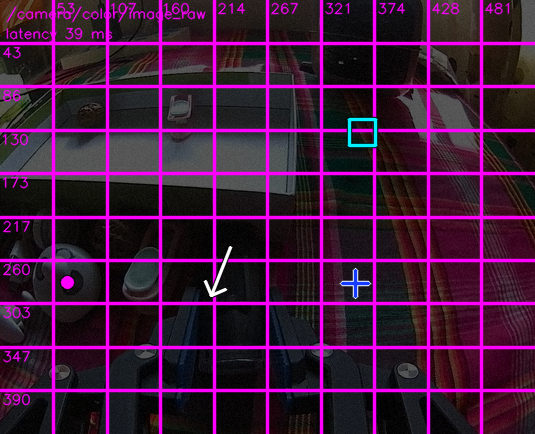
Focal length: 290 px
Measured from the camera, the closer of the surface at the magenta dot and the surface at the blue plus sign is the surface at the magenta dot.
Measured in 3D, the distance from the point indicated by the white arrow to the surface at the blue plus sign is 7cm.
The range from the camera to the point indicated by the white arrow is 11cm.
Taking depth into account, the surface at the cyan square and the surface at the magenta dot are 24cm apart.
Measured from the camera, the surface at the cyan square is 23cm away.
